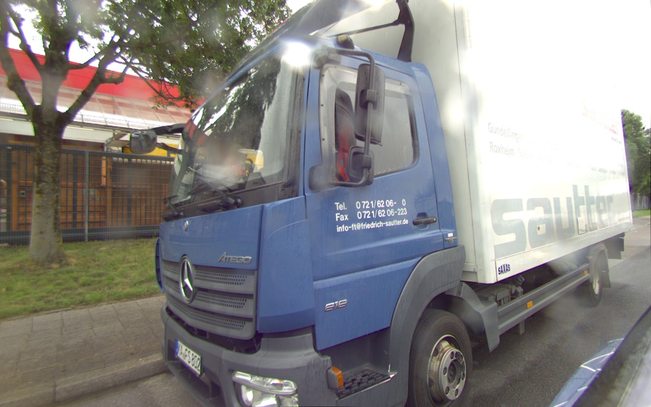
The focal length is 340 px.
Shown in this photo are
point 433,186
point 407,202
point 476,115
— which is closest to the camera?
point 407,202

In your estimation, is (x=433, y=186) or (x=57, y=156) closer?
(x=433, y=186)

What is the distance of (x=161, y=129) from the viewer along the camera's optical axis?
3.25 m

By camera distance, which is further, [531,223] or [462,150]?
[531,223]

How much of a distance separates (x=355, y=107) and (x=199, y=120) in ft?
4.90

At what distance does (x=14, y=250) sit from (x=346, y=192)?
943 centimetres

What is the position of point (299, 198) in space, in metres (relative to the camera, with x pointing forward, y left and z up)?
(1.72, 0.11, 0.00)

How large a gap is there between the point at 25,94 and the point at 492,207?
7933 mm

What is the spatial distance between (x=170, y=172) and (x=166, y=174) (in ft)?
0.46

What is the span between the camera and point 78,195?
9.73m

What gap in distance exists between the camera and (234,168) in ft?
6.50

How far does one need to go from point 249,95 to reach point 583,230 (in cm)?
417

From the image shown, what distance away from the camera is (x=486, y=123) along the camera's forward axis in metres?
2.64

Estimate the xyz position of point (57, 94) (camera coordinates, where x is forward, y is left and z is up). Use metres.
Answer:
(6.16, 4.83, 1.85)

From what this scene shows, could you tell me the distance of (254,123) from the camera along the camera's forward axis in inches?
147

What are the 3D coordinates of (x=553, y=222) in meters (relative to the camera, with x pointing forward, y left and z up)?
(3.41, -2.35, -0.22)

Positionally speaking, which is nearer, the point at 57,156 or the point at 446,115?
the point at 446,115

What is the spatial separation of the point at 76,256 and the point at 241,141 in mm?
5585

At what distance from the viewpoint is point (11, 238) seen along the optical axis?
27.0 feet

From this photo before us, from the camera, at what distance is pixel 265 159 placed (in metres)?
4.01

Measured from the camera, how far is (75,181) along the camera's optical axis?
9029mm

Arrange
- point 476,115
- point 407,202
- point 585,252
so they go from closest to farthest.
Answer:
1. point 407,202
2. point 476,115
3. point 585,252

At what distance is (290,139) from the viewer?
173cm
